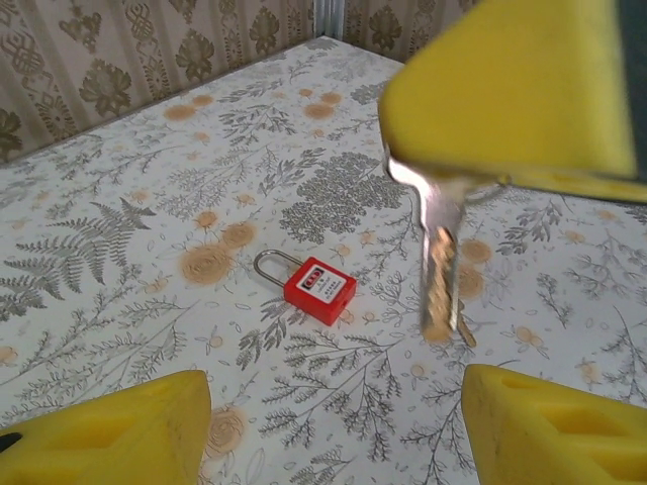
[request] If a vertical line swept across the image from right to left, which would it hit last: the red padlock or the silver key @ [438, 273]?
[reply] the red padlock
[request] Someone meant to say 'the right one' of the red padlock and the silver key @ [438, 273], as the camera sees them, but said 'the left one' by mistake. Which did they intend, the red padlock or the silver key @ [438, 273]?
[reply] the silver key
[request] Under the convention that brightness falls off with distance from the lens in a depth image, which object shows up more brightly, the silver key @ [438, 273] or the red padlock?
[reply] the silver key
[request] Suppose one were moved onto the camera's line of sight to the other, both keeping their distances. Which of the red padlock or the silver key @ [438, 273] would be blocked?
[reply] the red padlock
